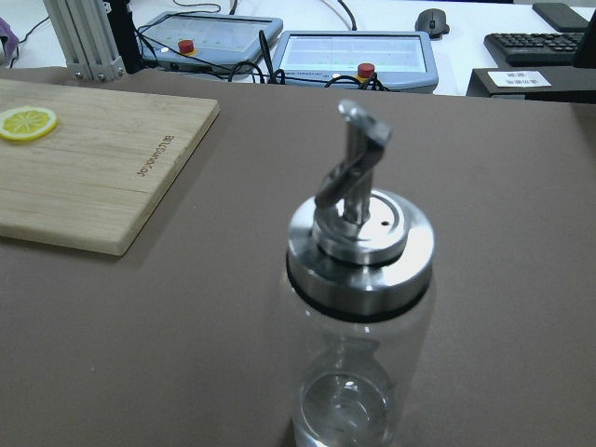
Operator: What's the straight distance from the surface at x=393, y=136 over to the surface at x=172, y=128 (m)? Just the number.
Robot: 0.243
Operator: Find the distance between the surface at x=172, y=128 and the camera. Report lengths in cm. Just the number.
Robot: 46.9
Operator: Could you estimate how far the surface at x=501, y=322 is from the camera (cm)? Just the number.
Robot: 30.8
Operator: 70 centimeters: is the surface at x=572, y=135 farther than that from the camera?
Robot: no
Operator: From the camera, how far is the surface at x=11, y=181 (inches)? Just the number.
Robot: 16.1
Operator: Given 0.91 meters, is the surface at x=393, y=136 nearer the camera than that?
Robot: yes
